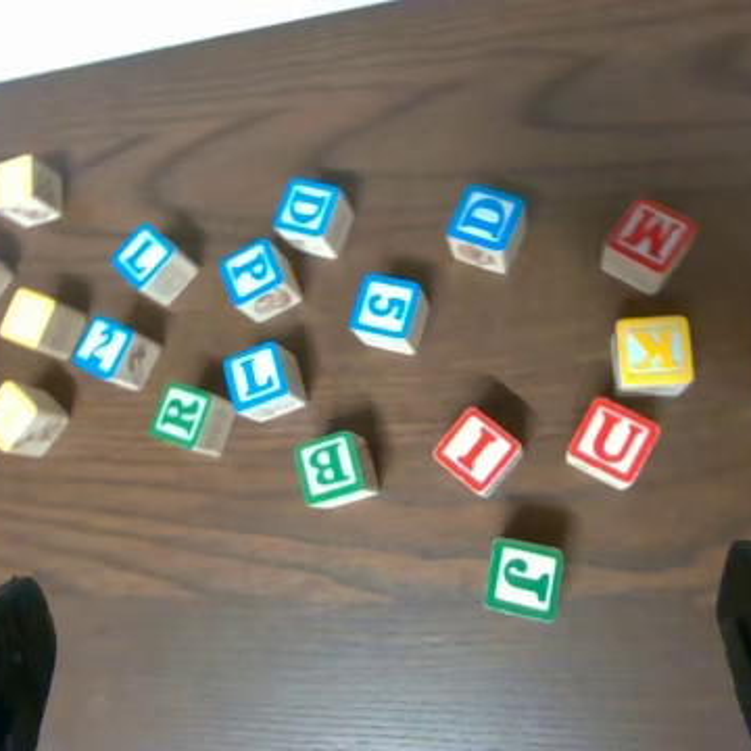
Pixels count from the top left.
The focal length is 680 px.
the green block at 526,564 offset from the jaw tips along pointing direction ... 16.0 cm
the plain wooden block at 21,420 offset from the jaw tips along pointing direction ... 25.8 cm
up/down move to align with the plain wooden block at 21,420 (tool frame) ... down 10.9 cm
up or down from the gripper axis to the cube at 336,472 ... down
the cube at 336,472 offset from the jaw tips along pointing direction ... 20.2 cm
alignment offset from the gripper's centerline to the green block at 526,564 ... right 6.9 cm; down 12.6 cm
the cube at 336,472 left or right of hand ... left
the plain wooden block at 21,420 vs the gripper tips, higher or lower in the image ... higher
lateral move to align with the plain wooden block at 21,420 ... left 19.3 cm
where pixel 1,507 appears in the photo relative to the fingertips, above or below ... above
